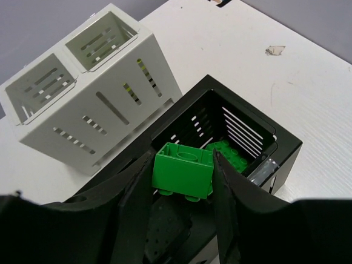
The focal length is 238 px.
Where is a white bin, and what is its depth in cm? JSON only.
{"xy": [115, 97], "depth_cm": 29.8}
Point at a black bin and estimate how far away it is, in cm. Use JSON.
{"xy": [285, 148], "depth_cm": 18.0}
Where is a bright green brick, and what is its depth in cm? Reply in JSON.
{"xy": [180, 178], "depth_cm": 12.7}
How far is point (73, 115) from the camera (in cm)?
27.4
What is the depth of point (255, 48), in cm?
39.9
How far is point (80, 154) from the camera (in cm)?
31.6
